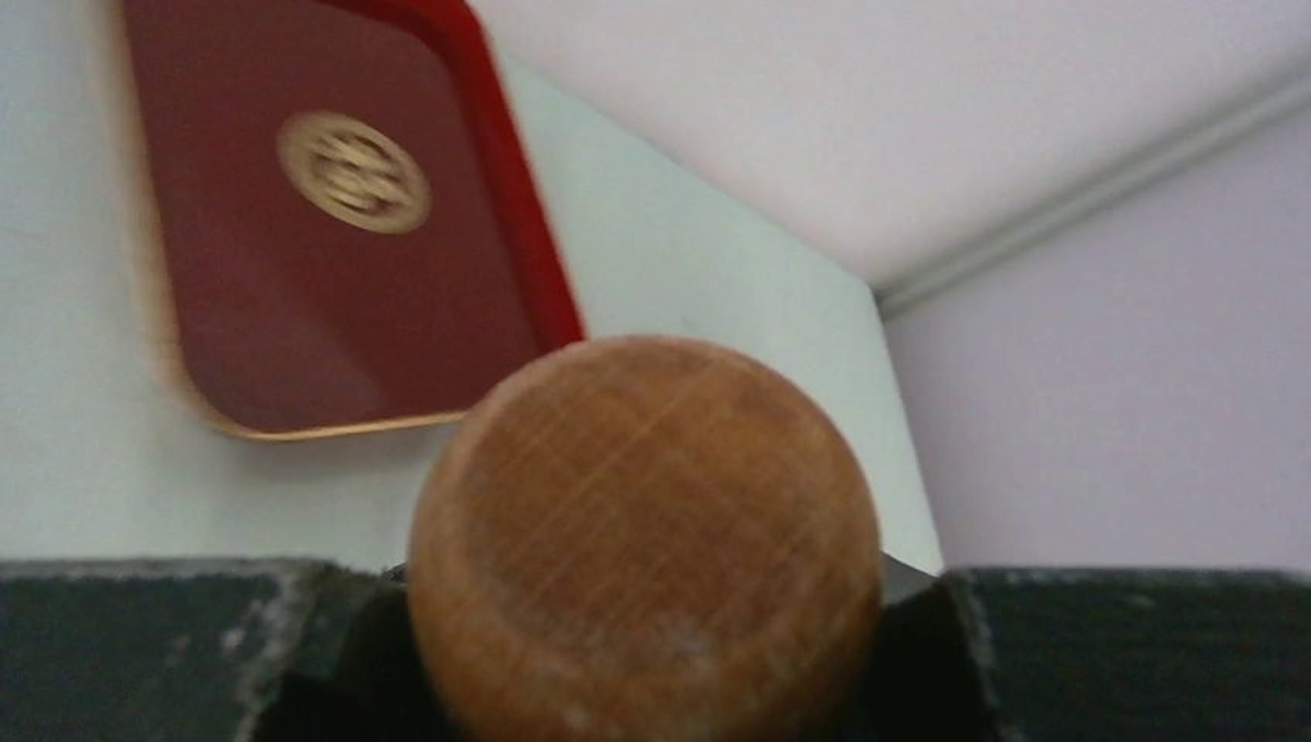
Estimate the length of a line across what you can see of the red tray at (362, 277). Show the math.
Real span ≈ 15.6 cm
Opposite edges: (158, 225), (530, 181)
Apparent span = sqrt((530 - 158)^2 + (225 - 181)^2) = 375 px
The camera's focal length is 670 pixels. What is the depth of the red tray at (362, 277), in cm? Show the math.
Distance from the camera = focal length * real span / apparent span = 670 * 15.6 / 375 = 27.9 cm
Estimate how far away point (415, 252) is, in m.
0.288
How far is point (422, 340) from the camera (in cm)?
27.2
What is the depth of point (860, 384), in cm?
53.6
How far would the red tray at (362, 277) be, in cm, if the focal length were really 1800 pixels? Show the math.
Distance from the camera = focal length * real span / apparent span = 1800 * 15.6 / 375 = 74.9 cm
